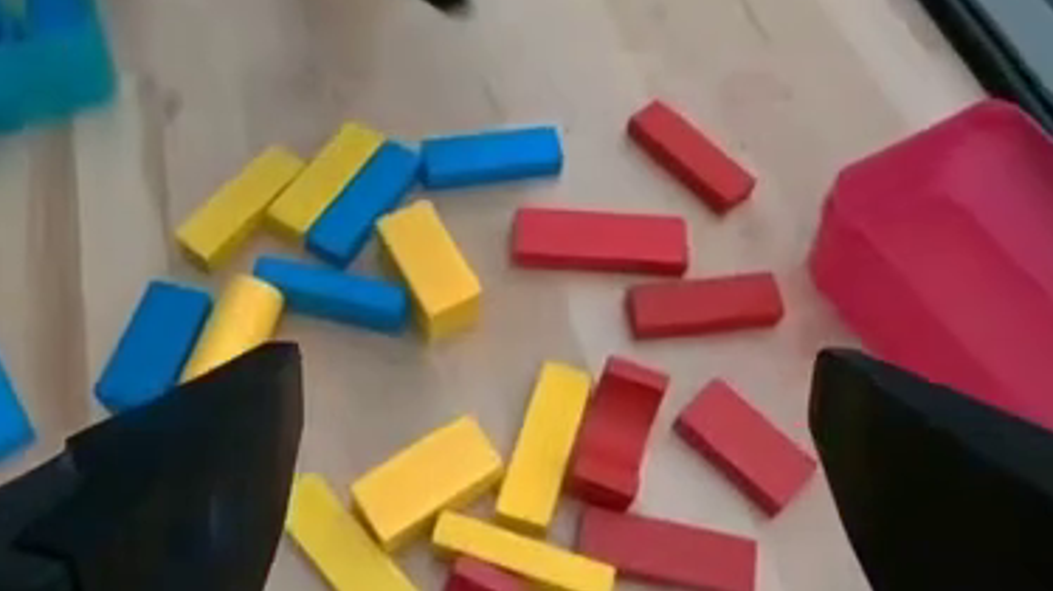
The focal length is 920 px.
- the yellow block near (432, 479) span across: 3.0 centimetres
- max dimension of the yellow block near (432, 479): 6.2 centimetres
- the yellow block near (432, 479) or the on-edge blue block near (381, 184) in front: the yellow block
